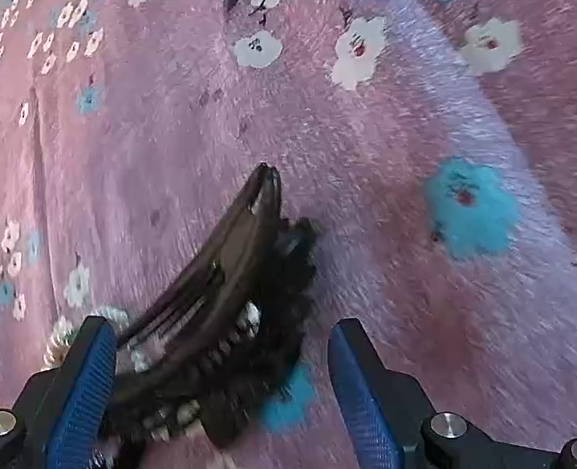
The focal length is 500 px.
Prompt: Which of the hair clip near (220, 279) and point (132, 297) is at the front, depth-wise?
Response: the hair clip near (220, 279)

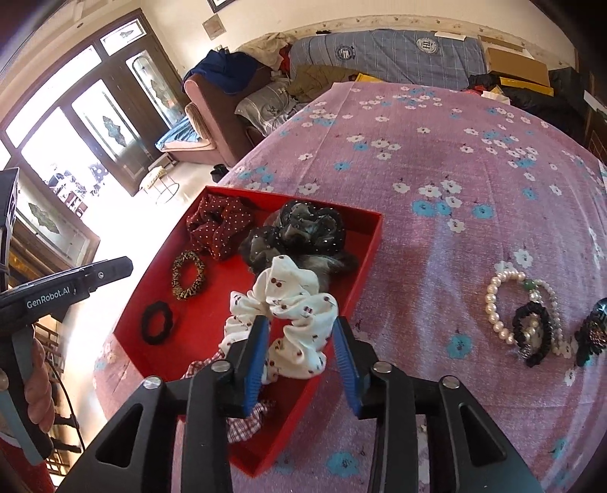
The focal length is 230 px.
Prompt: Which of the white cherry-print scrunchie near (292, 307) and the red tray near (364, 262) is at the front, depth-wise?
Response: the white cherry-print scrunchie

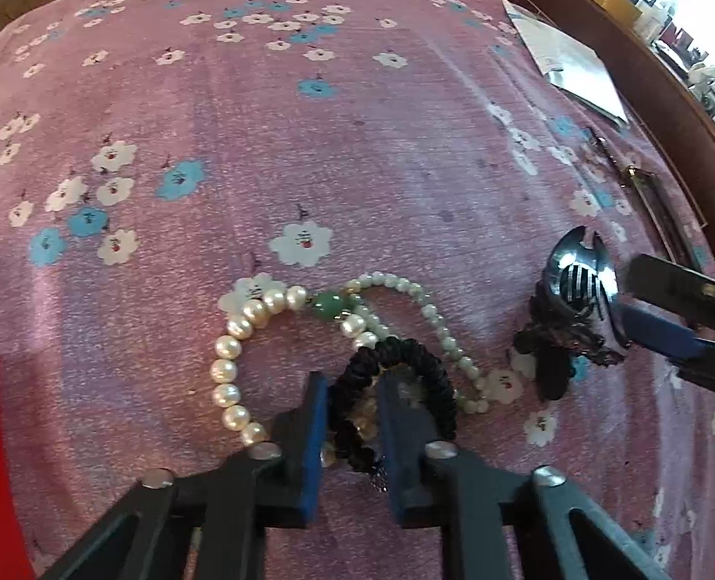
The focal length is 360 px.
Prompt: Which of point (374, 106) and the black hair clip near (575, 281) is at the front, depth-wise?
Response: the black hair clip near (575, 281)

